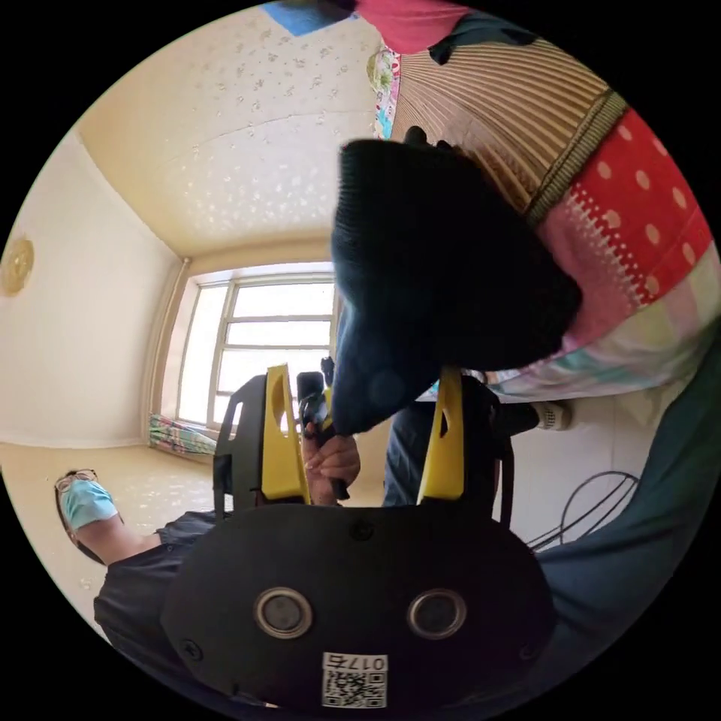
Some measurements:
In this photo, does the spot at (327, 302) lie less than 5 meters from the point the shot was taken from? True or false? True
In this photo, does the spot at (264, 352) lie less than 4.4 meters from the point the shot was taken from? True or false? True
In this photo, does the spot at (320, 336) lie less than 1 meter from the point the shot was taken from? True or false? False
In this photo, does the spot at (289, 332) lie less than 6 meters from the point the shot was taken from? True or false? True
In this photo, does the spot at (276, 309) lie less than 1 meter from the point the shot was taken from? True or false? False
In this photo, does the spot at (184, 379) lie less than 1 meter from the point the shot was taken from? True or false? False
